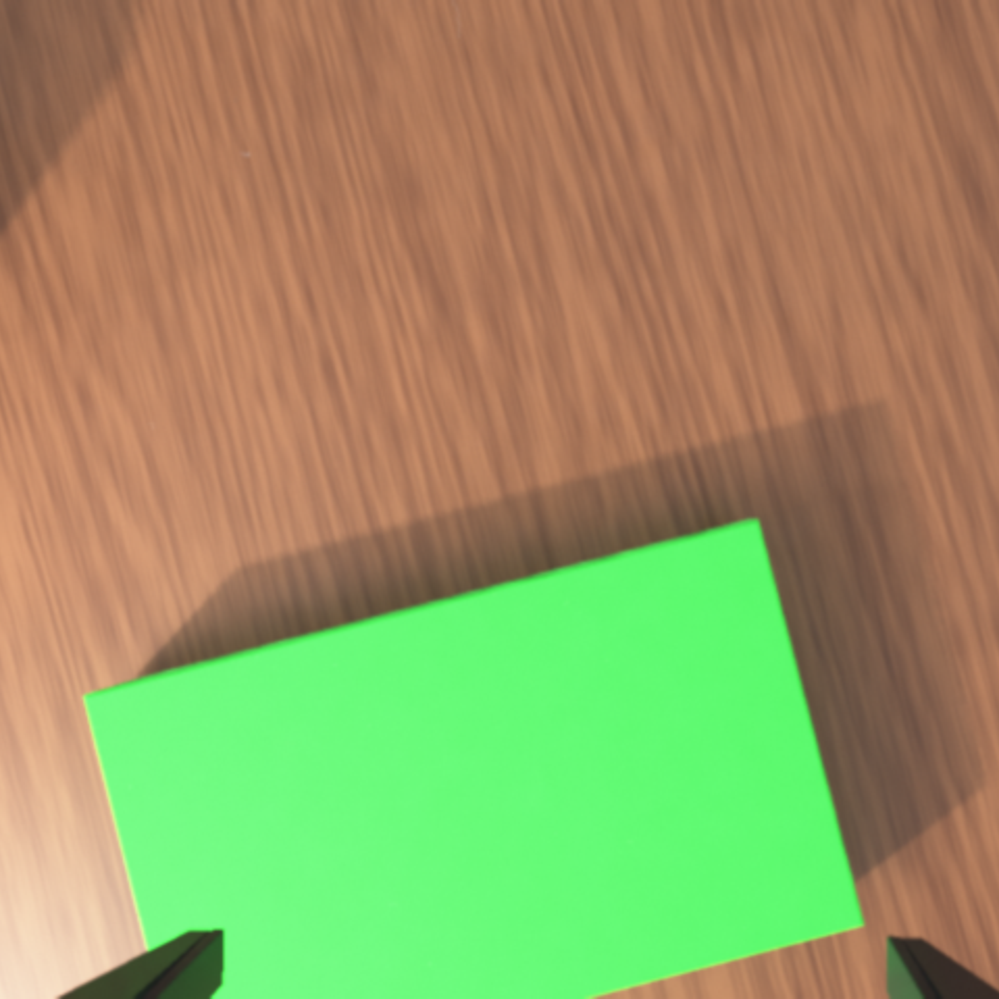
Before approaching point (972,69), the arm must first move 4 in right and 7 in up.
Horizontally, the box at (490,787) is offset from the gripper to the left.
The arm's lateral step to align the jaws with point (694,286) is 1 in right.
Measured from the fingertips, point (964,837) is 6 in away.
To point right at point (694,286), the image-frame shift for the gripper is up.
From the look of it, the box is 9 in from the camera.
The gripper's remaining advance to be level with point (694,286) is 5 in.
